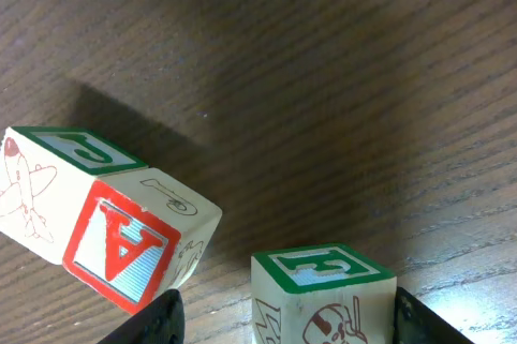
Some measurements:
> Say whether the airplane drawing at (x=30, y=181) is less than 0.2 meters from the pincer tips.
Yes
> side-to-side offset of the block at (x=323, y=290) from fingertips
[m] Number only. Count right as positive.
0.011
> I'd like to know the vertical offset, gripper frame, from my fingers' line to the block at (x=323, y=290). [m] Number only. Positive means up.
0.016
